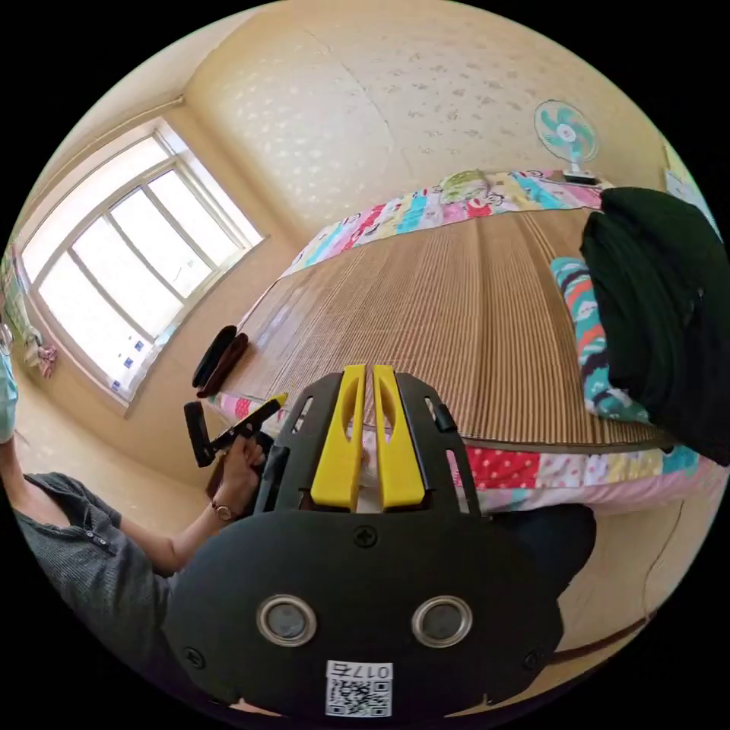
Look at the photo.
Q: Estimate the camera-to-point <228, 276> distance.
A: around 4.2 feet
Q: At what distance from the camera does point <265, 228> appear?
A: around 4.7 feet
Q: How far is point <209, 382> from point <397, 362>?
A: around 2.2 feet
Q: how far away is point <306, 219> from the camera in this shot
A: around 4.7 feet
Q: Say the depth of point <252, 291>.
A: around 4.7 feet
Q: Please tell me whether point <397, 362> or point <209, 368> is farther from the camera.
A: point <209, 368>
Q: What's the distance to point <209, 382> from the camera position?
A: around 2.1 feet
